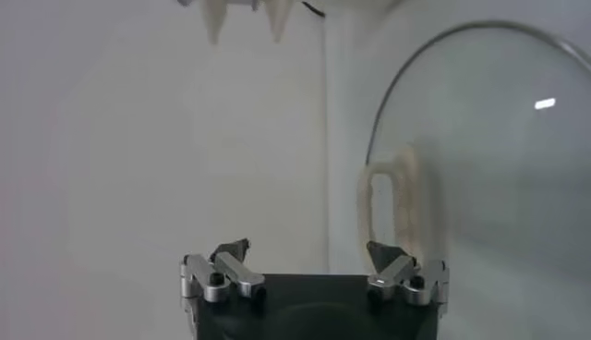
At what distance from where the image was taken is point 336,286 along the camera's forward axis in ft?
0.524

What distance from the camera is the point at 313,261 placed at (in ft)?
1.894

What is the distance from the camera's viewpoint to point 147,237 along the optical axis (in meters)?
0.538

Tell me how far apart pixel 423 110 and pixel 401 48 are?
0.074 meters

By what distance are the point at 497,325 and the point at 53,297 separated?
0.650 m

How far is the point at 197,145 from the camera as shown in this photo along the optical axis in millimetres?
550

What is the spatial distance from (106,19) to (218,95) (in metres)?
0.230

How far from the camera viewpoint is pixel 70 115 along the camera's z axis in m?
0.521

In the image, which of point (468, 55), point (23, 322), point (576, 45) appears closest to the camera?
point (576, 45)

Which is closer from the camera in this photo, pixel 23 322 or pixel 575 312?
pixel 575 312

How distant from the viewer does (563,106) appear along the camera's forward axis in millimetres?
162

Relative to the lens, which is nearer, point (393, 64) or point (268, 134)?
point (393, 64)

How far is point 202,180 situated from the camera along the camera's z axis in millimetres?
551

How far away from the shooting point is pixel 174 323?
0.544 meters

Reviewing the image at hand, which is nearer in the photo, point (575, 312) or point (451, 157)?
point (575, 312)

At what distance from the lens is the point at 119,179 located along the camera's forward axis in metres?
0.532

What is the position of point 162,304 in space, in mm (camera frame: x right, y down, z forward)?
(-241, 239, 541)

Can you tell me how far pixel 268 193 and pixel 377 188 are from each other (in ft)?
0.808

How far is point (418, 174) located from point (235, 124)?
0.364 m

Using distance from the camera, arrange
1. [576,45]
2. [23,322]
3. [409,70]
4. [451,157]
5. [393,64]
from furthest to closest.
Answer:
[23,322] > [393,64] > [409,70] > [451,157] > [576,45]

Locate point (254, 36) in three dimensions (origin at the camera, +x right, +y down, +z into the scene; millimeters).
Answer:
(-79, -250, 563)

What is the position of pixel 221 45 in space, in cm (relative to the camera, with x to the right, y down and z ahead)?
(-13.9, -23.0, 55.5)

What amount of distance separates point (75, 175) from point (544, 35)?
639mm
